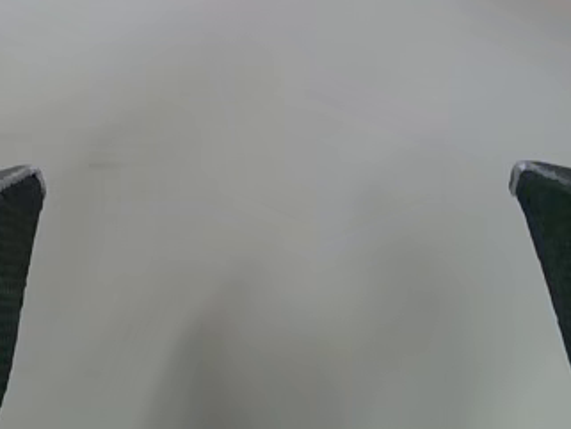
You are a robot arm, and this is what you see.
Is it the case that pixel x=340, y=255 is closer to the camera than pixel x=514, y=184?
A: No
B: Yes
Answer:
A
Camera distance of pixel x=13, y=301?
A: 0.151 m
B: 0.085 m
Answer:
B
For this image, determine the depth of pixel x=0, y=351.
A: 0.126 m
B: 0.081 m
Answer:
B
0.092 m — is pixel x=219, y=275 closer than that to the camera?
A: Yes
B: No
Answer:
B
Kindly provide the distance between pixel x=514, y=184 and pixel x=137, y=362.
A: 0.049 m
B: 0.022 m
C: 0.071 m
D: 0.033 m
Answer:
C
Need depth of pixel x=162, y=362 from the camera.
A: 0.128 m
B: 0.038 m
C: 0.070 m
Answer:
A
